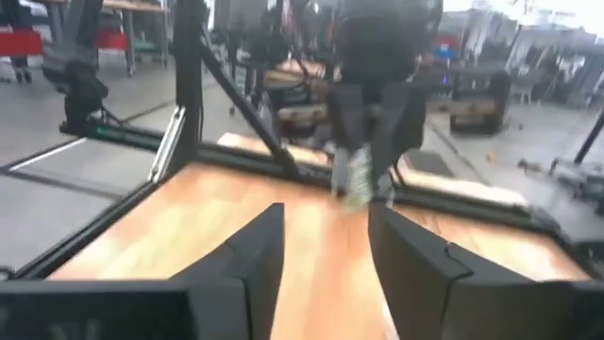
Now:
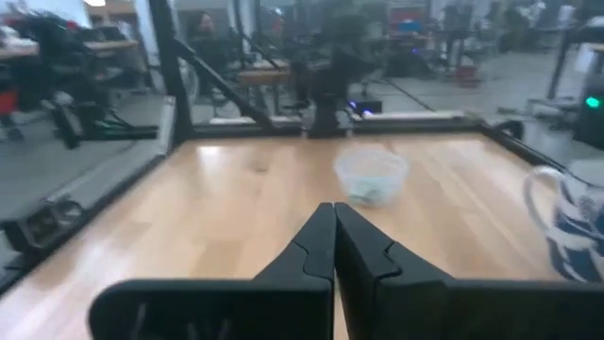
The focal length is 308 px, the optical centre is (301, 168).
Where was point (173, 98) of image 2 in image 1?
[182, 109]
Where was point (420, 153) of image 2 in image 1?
hidden
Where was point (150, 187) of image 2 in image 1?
[123, 242]
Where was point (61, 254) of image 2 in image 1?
out of view
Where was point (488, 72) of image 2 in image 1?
[515, 119]
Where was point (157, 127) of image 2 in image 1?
[159, 139]
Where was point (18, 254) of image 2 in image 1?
out of view
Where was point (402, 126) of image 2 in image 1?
[452, 203]
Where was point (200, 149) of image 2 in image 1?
[203, 181]
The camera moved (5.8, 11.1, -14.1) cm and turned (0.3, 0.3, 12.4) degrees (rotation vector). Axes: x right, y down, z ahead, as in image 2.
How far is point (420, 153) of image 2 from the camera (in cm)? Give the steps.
In image 1: hidden, so can't triangulate
Estimated depth ≈ 62.2 cm
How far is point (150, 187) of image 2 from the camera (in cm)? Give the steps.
In image 1: (123, 242)
Lens distortion: small
With the camera's turn undone = (123, 242) rotated by (-0.3, -0.3, -12.4) degrees = (141, 281)
Disparity in y = 281 - 187 = 94 px
Pixels from centre = 281 - 168 = 113 px
Depth = (focal length · move down - pixels from centre · move ahead) / disparity = (308 · 11.1 - 113 · (-14.1)) / 94 = (3418.8 - (-1593.3)) / 94 = 5012.1 / 94 = 53.3 cm
